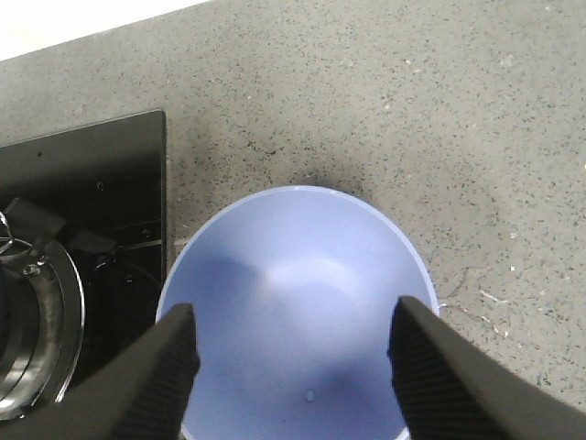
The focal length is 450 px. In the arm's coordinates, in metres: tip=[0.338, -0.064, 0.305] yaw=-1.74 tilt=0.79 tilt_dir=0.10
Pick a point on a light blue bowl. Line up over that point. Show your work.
Light blue bowl: pixel (294, 277)
Spot straight below the gripper: (371, 367)
Offset right in the picture ≈ -0.047 m
Offset up in the picture ≈ 0.060 m
Picture right, in the arm's axes = (cos(yaw), sin(yaw)) = (cos(-1.74), sin(-1.74)) = (-0.168, -0.986)
Picture up, in the arm's axes = (-sin(yaw), cos(yaw)) = (0.986, -0.168)
Move = offset right × picture right + offset up × picture up = -0.047 × (-0.168, -0.986) + 0.060 × (0.986, -0.168) = (0.067, 0.036) m
New position = tip + move = (0.338, -0.064) + (0.067, 0.036) = (0.405, -0.028) m
Distance to move = √(0.067² + 0.036²) = 0.076 m
Lined up before the move (within 0.02 m)? 0.076 ≥ 0.02, so no
